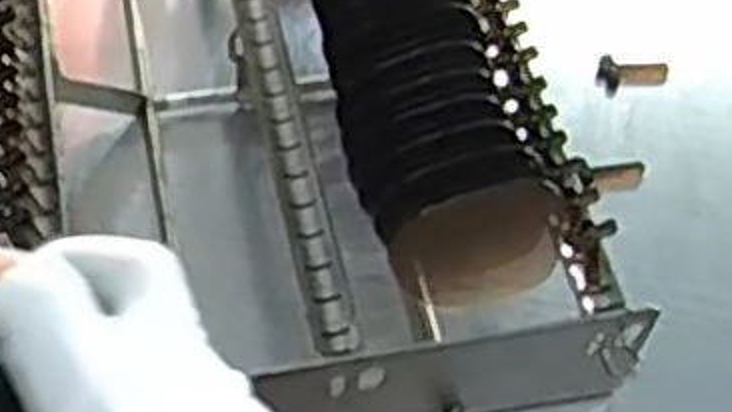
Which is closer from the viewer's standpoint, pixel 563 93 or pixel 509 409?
pixel 509 409

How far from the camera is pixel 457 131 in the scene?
0.40 meters

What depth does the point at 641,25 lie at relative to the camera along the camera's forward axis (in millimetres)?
561

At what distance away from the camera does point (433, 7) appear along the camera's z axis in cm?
42.3

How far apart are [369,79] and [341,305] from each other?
0.07 metres

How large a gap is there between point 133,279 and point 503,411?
18.6cm

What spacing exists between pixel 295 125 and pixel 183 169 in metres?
0.10

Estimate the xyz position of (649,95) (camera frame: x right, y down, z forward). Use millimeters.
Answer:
(118, -47, 537)

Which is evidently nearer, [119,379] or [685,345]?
[119,379]

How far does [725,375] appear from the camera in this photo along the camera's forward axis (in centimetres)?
47.2

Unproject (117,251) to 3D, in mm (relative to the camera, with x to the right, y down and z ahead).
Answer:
(-62, 11, 310)

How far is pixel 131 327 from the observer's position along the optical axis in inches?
11.61

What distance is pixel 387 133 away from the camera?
0.40m

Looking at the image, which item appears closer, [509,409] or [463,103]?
[463,103]

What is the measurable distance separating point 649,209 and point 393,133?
149mm

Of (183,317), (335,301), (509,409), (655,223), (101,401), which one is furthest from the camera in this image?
(655,223)

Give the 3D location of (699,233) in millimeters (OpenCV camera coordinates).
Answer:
(128, 10, 502)

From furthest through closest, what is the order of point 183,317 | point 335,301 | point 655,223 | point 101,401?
point 655,223, point 335,301, point 183,317, point 101,401

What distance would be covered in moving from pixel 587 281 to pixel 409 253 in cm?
6.7

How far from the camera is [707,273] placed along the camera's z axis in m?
0.49

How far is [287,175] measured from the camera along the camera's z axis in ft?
1.42

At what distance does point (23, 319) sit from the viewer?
0.27m

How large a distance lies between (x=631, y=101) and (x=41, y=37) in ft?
0.81
